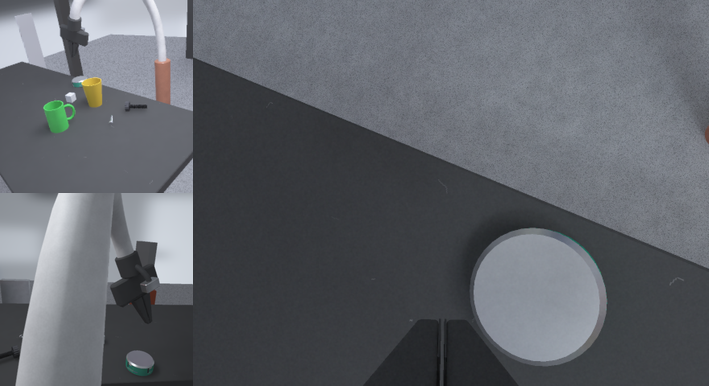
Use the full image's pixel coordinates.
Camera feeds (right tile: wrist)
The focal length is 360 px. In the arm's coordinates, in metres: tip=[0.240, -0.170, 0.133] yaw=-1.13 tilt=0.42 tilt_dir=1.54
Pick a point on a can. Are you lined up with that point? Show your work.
Can: pixel (538, 297)
Where the gripper would land: (513, 290)
Error right in the image ≈ 0.015 m
Error up in the image ≈ -0.003 m
Image right, in the arm's axes = (cos(yaw), sin(yaw)) = (cos(-1.13), sin(-1.13)) = (0.427, -0.904)
Image up, in the arm's axes = (-sin(yaw), cos(yaw)) = (0.904, 0.427)
Move = error right × image right + error up × image up = 0.015 × (0.427, -0.904) + (-0.003) × (0.904, 0.427) = (0.004, -0.015) m
Goal = tip + move = (0.240, -0.170) + (0.004, -0.015) = (0.244, -0.185) m
Distance to move = √(0.004² + (-0.015)²) = 0.016 m
Lined up (within 0.02 m)? 0.016 < 0.02, so yes
